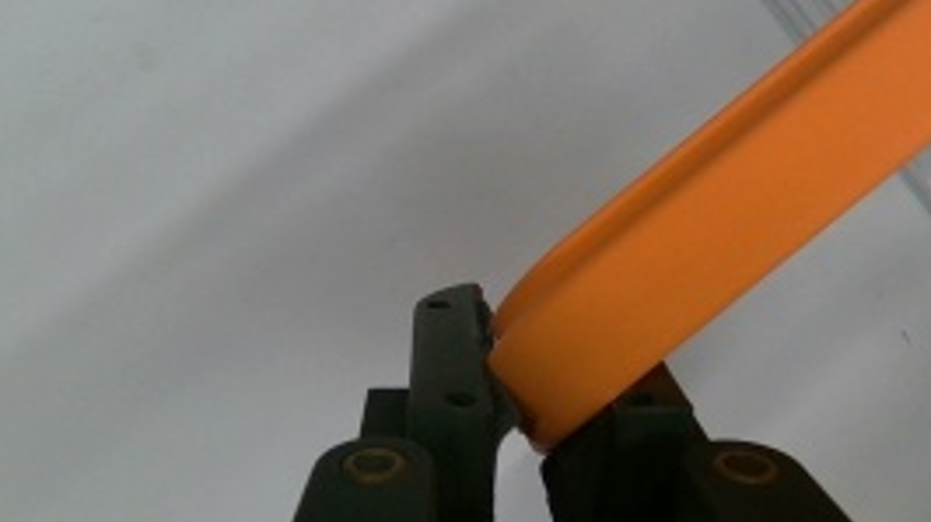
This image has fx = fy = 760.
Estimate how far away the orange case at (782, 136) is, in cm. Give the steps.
Actual span: about 1.7 cm
Opposite edges: (745, 91), (842, 210)
Apparent span = sqrt((842 - 745)^2 + (210 - 91)^2) = 154 px
Depth = focal length * actual span / apparent span = 760 * 1.7 / 154 = 8.4 cm
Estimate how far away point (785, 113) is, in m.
0.082
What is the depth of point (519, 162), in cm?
25.6
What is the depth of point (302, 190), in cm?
24.6
